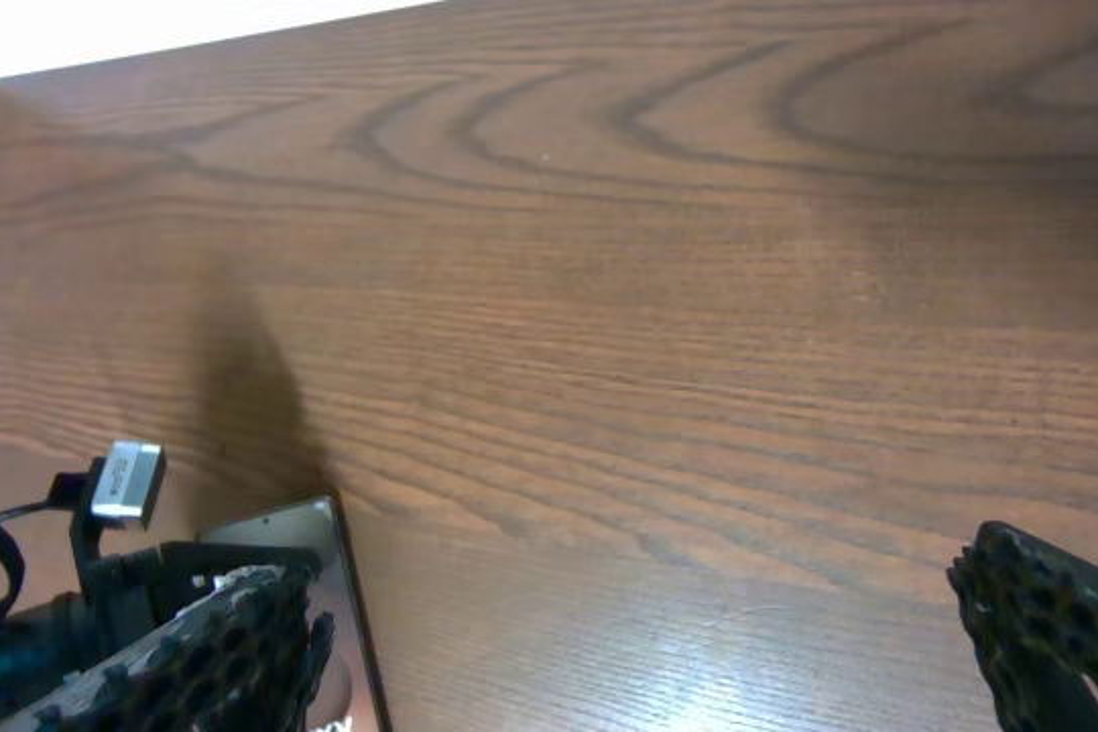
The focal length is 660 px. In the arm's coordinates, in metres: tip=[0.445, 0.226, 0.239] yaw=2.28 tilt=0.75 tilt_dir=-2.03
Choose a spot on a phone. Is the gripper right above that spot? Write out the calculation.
Phone: pixel (356, 682)
Going straight down, the gripper lands at: (787, 556)
Offset right in the picture ~ -0.243 m
Offset up in the picture ~ -0.074 m
Picture right, in the arm's axes = (cos(yaw), sin(yaw)) = (cos(2.28), sin(2.28)) = (-0.651, 0.759)
Picture up, in the arm's axes = (-sin(yaw), cos(yaw)) = (-0.759, -0.651)
Move = offset right * picture right + offset up * picture up = -0.243 * (-0.651, 0.759) + (-0.074) * (-0.759, -0.651) = (0.214, -0.136) m
Goal = tip + move = (0.445, 0.226) + (0.214, -0.136) = (0.659, 0.090) m
Distance to move = sqrt(0.214**2 + (-0.136)**2) = 0.254 m
Lined up (within 0.02 m)? 0.254 >= 0.02, so no
